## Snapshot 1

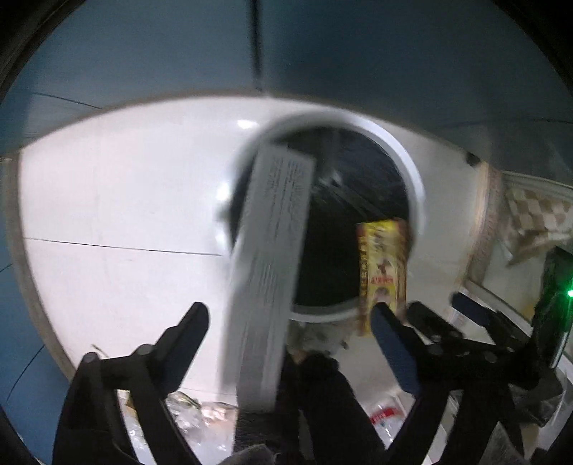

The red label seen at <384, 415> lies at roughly seven hundred fifty-two millimetres from the camera.
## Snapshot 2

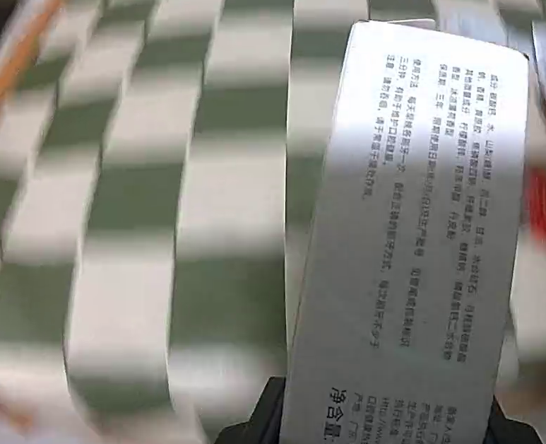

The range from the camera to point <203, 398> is two hundred sixty-three millimetres.
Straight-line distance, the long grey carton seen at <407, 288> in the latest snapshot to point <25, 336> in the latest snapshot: three hundred three millimetres.
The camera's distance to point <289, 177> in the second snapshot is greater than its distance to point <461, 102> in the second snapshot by two hundred thirty-one millimetres.
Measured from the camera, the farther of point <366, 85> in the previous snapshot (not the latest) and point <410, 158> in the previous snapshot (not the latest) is point <366, 85> in the previous snapshot (not the latest).
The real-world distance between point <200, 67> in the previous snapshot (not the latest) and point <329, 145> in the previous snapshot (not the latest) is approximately two hundred thirty millimetres.
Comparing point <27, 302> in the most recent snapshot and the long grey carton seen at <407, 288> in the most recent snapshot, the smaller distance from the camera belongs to the long grey carton seen at <407, 288> in the most recent snapshot.
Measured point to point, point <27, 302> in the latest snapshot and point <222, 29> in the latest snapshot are three hundred twelve millimetres apart.
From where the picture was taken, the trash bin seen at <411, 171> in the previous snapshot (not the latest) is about two hundred twenty-eight millimetres away.
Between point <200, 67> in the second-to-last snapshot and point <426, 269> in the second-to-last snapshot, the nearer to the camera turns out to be point <200, 67> in the second-to-last snapshot.
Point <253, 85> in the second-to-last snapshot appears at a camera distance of three hundred eleven millimetres.
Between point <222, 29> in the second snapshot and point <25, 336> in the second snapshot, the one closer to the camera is point <25, 336> in the second snapshot.
